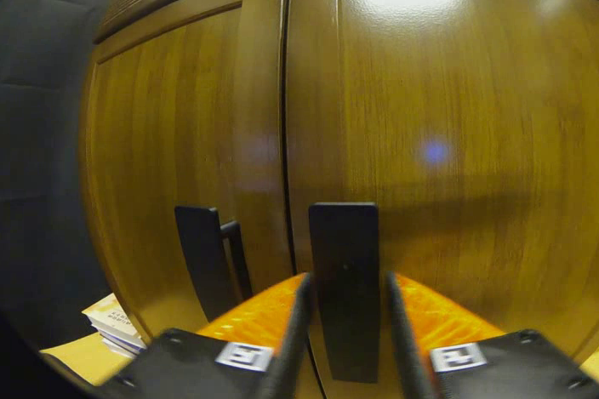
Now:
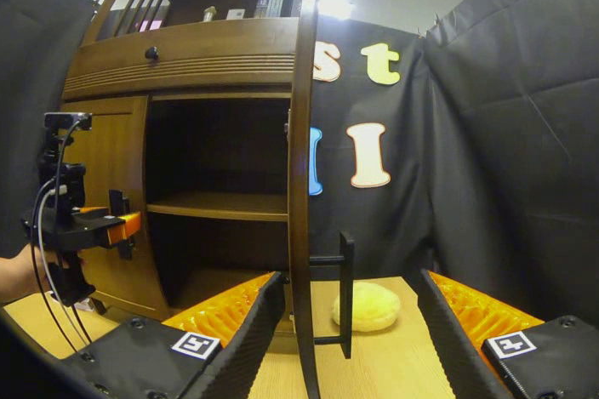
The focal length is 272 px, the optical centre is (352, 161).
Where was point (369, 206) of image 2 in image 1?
hidden
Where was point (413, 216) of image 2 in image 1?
hidden
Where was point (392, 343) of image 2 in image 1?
hidden
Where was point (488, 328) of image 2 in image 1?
on the gripper
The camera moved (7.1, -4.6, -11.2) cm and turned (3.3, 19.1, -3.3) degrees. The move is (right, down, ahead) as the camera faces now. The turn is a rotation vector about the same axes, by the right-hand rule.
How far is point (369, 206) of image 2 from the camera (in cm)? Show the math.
Match in image 1: hidden, so can't triangulate
Depth by eye: about 116.3 cm
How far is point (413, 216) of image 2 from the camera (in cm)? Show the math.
Match in image 1: hidden, so can't triangulate
Depth by eye: about 119.3 cm
